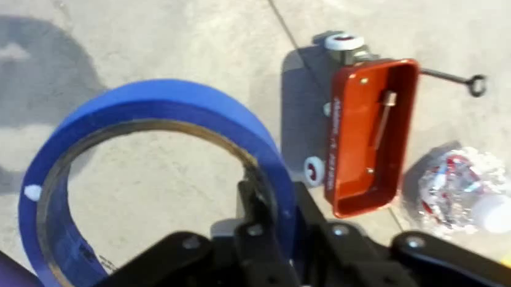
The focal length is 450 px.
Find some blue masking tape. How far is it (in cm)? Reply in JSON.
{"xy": [161, 91], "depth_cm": 14.0}
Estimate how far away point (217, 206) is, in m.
0.31
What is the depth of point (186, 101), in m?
0.13
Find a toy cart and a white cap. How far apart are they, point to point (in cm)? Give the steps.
Toy cart: at (373, 137), depth ≈ 29.3 cm
White cap: at (499, 214), depth ≈ 31.4 cm
Gap in the image plane ≈ 11.0 cm
Depth gap = 31.4 − 29.3 = 2.1 cm
Straight-line distance = √(gap in the image plane² + depth gap²) = √(11.0² + 2.1²) = 11.2 cm
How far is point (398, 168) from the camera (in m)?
0.29
